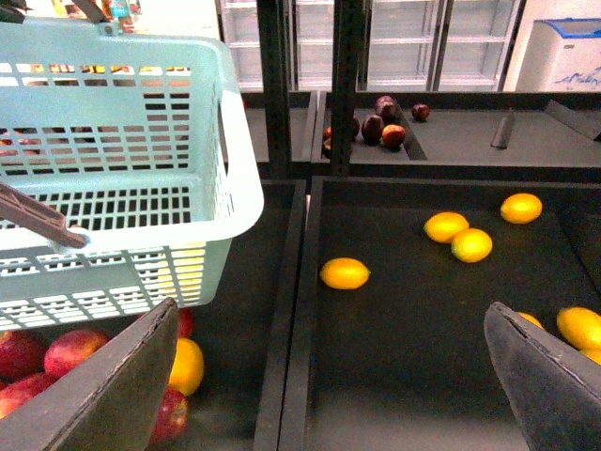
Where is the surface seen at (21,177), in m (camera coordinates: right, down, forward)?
(-0.361, -0.068, 0.478)

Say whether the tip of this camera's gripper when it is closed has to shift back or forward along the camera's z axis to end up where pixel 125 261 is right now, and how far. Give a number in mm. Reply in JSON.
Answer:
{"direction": "forward", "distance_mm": 176}

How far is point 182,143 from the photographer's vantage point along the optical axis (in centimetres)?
50.1

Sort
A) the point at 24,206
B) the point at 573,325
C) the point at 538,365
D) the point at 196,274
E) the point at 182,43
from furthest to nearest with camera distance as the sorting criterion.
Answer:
the point at 573,325 > the point at 182,43 > the point at 196,274 > the point at 24,206 > the point at 538,365

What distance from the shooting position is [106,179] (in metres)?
0.51

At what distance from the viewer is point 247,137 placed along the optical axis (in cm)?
33.0

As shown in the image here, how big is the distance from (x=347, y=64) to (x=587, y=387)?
788 millimetres

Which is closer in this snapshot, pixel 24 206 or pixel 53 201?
pixel 24 206

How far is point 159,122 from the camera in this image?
474mm

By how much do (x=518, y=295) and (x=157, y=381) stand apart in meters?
0.72

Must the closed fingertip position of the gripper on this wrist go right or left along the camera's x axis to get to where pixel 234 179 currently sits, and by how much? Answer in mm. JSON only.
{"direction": "left", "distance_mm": 60}

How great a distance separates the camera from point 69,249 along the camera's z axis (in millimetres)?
225

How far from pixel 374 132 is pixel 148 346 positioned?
3.987 feet

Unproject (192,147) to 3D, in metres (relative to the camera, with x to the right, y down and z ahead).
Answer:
(-0.148, -0.111, 0.508)

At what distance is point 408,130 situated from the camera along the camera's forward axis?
48.68 inches

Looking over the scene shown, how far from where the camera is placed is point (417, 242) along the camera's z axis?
2.613ft

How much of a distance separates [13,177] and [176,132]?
0.21m

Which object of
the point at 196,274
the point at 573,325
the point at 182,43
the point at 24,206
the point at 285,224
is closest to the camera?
the point at 24,206

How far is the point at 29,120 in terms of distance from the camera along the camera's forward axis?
434 millimetres

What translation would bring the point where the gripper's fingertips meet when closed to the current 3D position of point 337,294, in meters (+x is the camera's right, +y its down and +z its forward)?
(0.057, 0.093, 0.567)

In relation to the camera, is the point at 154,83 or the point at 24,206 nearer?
the point at 24,206

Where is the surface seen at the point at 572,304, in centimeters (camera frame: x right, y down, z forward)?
(47.0, 13.0, 64.1)

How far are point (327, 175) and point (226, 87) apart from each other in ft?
1.98

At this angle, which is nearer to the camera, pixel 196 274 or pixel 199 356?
pixel 196 274

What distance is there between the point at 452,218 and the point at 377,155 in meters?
0.44

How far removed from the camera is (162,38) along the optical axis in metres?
0.41

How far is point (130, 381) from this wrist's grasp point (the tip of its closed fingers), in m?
0.05
